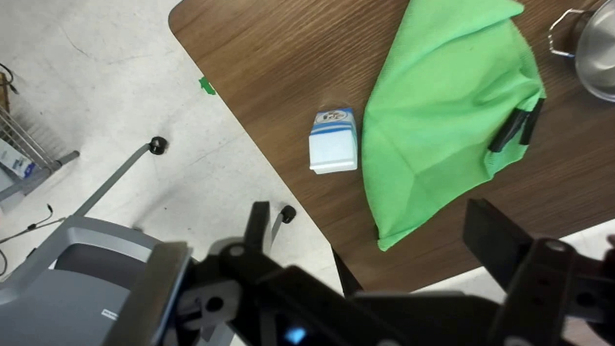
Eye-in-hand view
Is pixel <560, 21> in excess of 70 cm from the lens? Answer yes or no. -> No.
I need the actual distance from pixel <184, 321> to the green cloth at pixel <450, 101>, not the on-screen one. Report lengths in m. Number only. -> 0.328
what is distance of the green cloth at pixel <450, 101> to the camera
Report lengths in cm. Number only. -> 35.5
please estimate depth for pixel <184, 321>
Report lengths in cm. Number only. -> 10.4
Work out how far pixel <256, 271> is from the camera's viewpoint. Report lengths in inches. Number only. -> 4.0
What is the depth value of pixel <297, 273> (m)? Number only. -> 0.095
